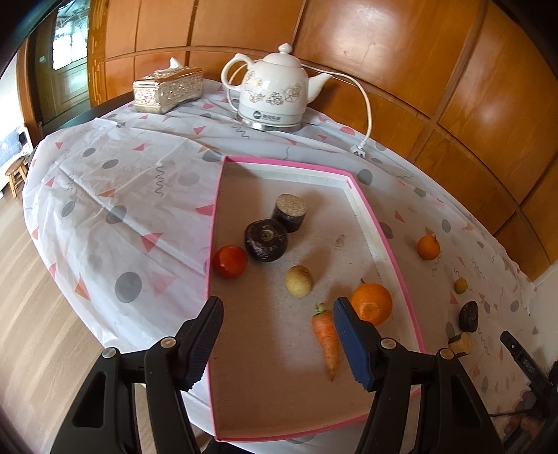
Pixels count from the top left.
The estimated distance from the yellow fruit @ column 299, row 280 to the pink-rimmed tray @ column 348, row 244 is 10 cm.
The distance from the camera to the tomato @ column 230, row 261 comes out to 17 cm.
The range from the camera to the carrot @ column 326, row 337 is 16 cm.
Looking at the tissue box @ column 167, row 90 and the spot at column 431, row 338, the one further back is the tissue box @ column 167, row 90.
